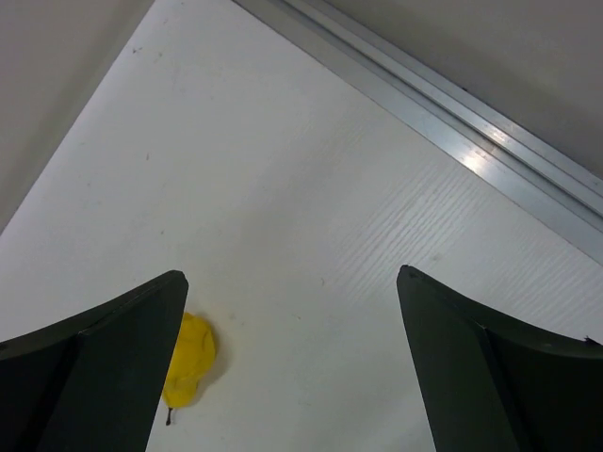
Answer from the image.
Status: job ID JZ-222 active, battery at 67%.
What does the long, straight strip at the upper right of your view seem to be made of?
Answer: Metal
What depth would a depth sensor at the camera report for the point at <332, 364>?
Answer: 12 inches
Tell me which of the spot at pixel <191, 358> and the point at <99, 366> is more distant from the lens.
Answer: The spot at pixel <191, 358>
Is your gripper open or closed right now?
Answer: Open
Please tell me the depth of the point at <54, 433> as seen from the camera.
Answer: 3 inches
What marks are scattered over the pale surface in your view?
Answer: Small dark specks
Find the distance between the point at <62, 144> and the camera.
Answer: 19 inches
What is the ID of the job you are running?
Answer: JZ-222
